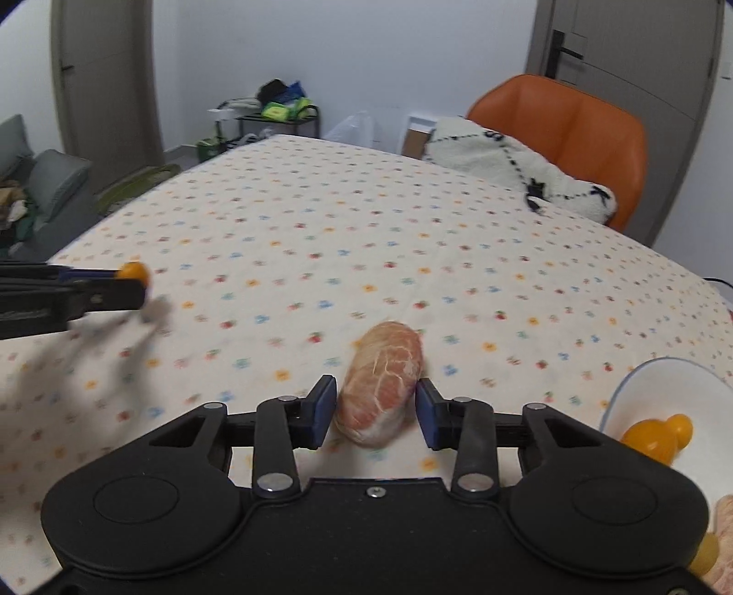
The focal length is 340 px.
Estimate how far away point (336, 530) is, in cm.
4.5
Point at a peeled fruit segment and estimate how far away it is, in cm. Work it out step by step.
Location: (385, 368)
Edges: (347, 371), (411, 395)
Size in the image = √((411 - 347)² + (395 - 371)²) = 68 px
Actual size ≈ 2.8 cm
Depth = focal length × actual size / size in the image = 340 × 2.8 / 68 = 14.0 cm
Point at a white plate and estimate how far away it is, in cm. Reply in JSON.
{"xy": [665, 387], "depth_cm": 15.2}
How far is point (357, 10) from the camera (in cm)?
122.4
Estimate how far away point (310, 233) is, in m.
0.280
